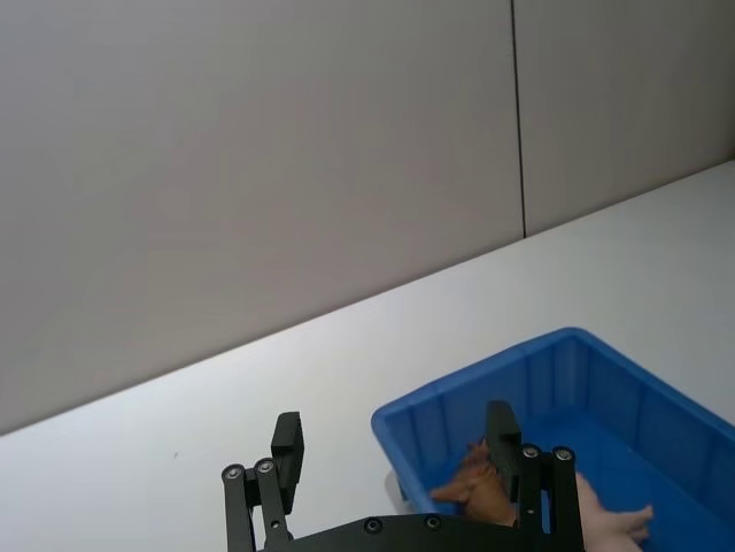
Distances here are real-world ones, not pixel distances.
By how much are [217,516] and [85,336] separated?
25.1 cm

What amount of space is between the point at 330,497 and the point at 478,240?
1.314 ft

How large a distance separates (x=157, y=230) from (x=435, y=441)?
33.8 cm

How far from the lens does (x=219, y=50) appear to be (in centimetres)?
42.7

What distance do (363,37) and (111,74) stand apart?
0.25 metres

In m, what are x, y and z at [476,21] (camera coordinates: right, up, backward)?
(0.122, 0.284, -0.515)

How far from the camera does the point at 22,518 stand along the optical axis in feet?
1.20

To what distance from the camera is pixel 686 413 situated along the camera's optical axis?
26.4 centimetres

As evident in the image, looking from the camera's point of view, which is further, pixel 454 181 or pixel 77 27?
pixel 454 181

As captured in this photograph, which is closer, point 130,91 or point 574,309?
point 130,91

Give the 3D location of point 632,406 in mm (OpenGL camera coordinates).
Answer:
(178, -93, -303)

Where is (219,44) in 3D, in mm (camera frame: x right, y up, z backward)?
(-141, 213, -425)

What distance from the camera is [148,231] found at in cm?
45.7

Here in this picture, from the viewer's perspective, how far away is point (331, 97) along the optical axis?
1.582 ft

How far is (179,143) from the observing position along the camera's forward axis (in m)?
0.44

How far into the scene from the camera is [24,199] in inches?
15.93

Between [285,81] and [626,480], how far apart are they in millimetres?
450

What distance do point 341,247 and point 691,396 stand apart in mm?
371

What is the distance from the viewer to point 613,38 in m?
0.59

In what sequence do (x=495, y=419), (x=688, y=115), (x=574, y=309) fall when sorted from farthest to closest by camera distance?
(x=688, y=115) > (x=574, y=309) > (x=495, y=419)

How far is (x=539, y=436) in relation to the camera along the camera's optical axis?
34.4 centimetres

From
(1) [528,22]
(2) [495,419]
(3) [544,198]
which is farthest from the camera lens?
(3) [544,198]

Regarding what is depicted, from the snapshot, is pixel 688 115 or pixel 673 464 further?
pixel 688 115
